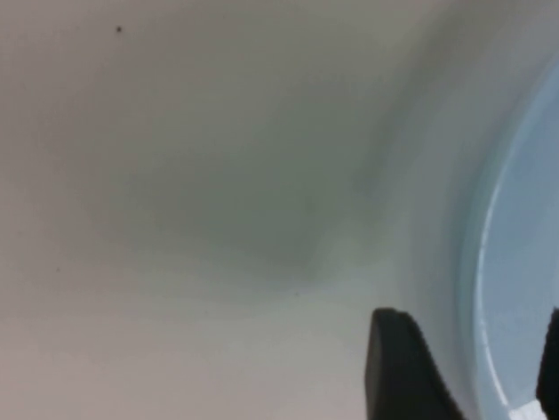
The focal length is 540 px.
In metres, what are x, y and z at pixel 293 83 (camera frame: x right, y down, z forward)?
(0.005, -0.041, 0.174)

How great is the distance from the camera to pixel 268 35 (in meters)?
0.172

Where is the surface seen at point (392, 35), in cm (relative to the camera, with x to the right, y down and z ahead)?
(3.7, -5.7, 17.8)

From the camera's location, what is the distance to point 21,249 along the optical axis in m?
0.163

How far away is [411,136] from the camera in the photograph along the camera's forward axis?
0.180 metres

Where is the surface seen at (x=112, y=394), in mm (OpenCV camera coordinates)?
(-52, 57, 169)

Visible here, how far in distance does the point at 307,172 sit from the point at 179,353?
7.1cm

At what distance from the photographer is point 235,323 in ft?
0.571

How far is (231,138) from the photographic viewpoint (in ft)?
0.562

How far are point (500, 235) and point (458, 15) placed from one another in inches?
2.90

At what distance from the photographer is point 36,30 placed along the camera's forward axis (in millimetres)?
161

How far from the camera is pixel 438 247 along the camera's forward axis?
0.181m

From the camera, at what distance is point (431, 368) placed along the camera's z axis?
8.8 centimetres

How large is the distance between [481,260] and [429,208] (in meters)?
0.024

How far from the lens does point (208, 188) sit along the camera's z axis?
0.171m

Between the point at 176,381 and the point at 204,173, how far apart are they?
0.217 feet

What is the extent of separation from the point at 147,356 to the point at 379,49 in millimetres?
123

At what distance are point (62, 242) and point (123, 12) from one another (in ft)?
0.235
